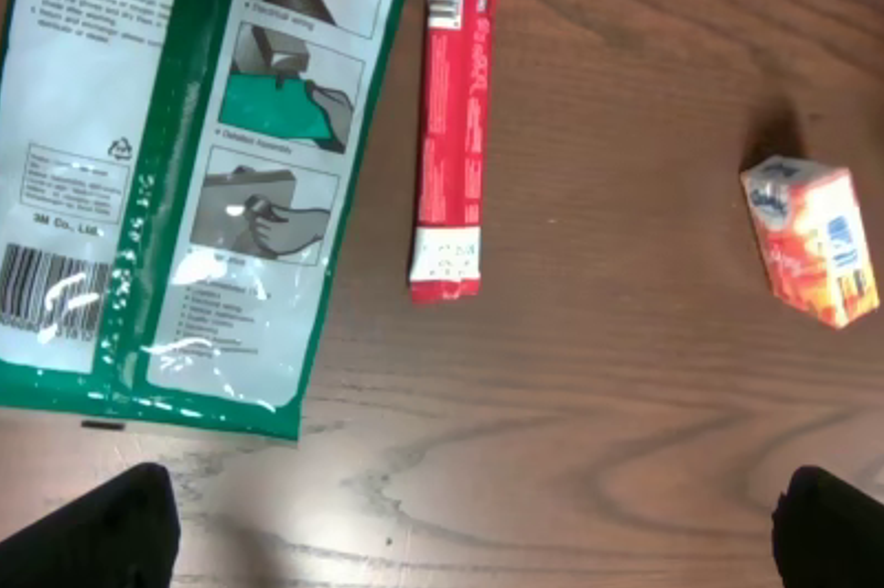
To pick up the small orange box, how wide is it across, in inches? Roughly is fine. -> 2 inches or so.
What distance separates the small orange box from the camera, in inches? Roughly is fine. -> 13 inches.
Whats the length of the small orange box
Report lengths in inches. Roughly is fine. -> That's around 3 inches.
